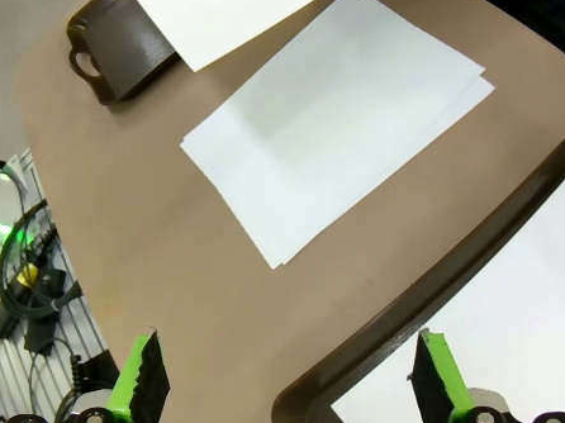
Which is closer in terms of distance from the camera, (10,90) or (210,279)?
(210,279)

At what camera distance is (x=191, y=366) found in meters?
0.432

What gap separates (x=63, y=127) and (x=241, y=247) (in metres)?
0.379

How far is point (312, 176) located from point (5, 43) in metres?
3.245

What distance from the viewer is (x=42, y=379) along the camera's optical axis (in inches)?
25.59

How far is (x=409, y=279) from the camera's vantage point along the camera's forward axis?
392 millimetres

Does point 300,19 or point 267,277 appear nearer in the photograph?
point 267,277

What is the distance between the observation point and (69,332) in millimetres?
662

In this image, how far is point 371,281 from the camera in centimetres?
40.4

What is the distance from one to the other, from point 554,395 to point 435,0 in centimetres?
44.9

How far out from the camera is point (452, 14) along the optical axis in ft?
1.563

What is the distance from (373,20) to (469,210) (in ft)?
0.863

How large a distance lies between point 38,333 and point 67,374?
0.090 m

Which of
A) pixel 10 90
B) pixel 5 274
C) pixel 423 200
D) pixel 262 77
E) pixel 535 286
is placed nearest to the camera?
pixel 535 286

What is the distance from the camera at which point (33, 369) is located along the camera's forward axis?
0.663 meters

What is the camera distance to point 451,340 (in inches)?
14.02

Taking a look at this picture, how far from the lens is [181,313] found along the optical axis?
0.457m

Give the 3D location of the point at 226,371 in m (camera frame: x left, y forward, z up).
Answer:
(0.054, 0.418, -0.154)

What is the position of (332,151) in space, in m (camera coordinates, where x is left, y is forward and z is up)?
(-0.051, 0.464, 0.062)

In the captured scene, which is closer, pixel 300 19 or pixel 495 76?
pixel 495 76

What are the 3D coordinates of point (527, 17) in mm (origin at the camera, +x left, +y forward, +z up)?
(-383, 598, 304)

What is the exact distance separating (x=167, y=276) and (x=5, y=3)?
382.0 cm

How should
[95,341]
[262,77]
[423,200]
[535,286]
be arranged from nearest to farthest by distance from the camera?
[535,286] → [423,200] → [262,77] → [95,341]
